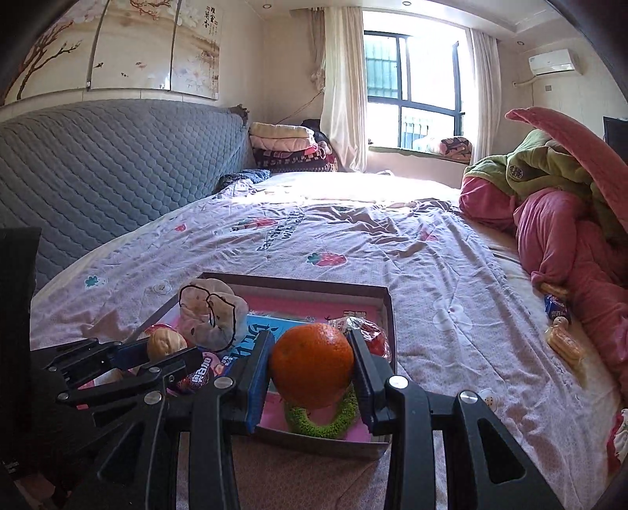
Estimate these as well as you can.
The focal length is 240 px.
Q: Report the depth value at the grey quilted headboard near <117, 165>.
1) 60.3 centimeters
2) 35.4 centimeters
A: 1)
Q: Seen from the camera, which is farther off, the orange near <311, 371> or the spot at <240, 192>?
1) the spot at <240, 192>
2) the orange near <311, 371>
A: 1)
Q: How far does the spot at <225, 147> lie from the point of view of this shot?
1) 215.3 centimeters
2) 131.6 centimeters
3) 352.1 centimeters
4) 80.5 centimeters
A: 2)
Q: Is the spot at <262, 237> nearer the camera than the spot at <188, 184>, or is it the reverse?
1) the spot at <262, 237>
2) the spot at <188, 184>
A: 1)
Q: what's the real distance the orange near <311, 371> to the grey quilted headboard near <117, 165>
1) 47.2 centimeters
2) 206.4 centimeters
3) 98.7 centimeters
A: 3)
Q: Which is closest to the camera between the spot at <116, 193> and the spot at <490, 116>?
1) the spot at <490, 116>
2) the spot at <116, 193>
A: 2)
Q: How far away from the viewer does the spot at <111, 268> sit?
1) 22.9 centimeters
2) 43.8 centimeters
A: 2)
